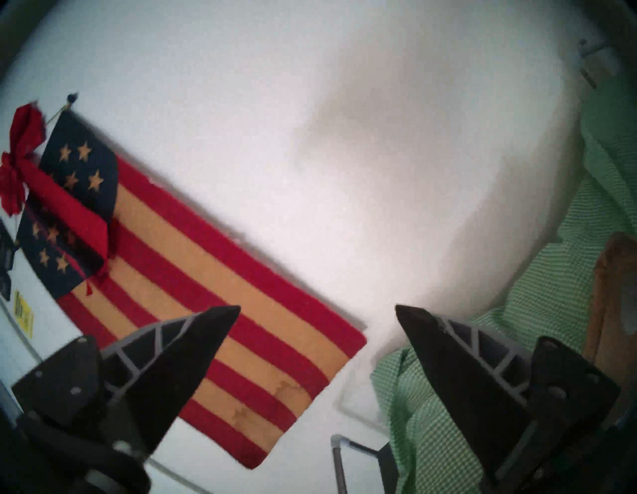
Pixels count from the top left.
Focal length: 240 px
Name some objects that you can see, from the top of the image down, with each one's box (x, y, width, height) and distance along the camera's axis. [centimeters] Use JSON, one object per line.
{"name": "american flag", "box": [18, 111, 347, 357], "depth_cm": 39.3}
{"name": "gray metal frame", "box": [331, 434, 67, 60], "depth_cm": 31.1}

